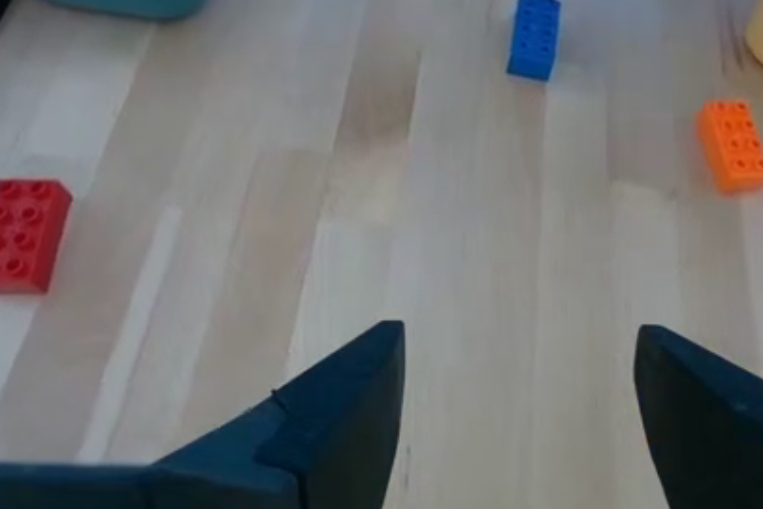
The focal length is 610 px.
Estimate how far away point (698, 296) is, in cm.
39.1
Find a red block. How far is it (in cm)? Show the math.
Location: (29, 210)
Endpoints: (4, 293), (35, 180)
Span in the image = √((35 - 4)² + (293 - 180)²) = 117 px
True span ≈ 6.6 cm
Depth = focal length × true span / span in the image = 610 × 6.6 / 117 = 34.4 cm
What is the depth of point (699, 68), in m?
0.481
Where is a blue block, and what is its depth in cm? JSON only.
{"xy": [539, 10], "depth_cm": 46.0}
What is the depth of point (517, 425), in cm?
34.2
